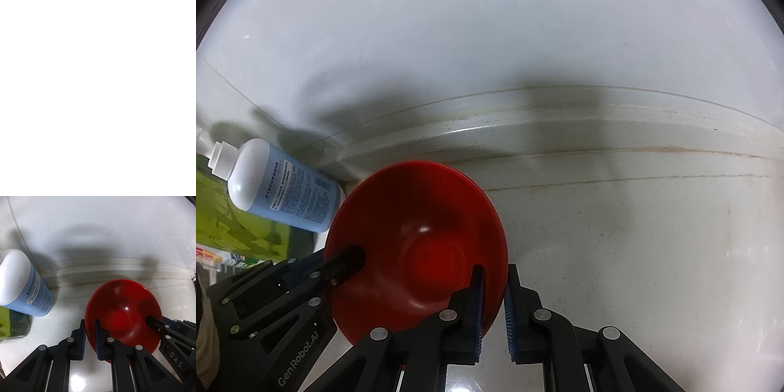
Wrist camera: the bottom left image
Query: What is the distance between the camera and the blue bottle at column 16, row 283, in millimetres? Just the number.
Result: 59
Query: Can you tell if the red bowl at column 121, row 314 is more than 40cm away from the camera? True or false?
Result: False
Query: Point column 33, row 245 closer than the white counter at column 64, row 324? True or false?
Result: True
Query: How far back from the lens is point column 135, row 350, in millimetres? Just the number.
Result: 61
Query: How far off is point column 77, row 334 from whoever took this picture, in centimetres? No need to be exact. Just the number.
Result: 8
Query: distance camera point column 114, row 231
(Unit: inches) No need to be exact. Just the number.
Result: 4
